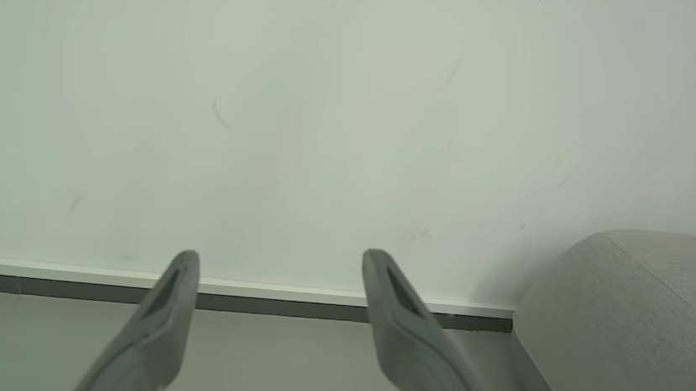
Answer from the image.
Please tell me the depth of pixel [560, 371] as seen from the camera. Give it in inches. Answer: around 24.7 in
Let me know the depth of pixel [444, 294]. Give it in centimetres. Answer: around 81.7 cm
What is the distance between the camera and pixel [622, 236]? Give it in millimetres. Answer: around 671 mm
